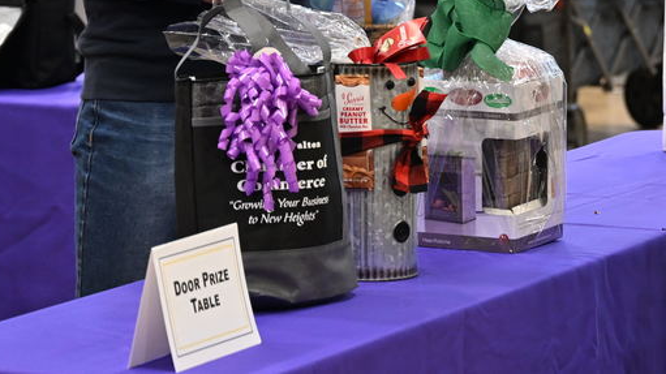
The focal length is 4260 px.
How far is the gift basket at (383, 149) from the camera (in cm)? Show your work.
Edge pixels: (385, 31), (405, 279)
Physical span ≈ 31.7 cm
Span in pixels = sqrt((405 - 385)^2 + (279 - 31)^2) = 249 px
Depth = focal length * physical span / span in pixels = 4260 * 31.7 / 249 = 542.3 cm
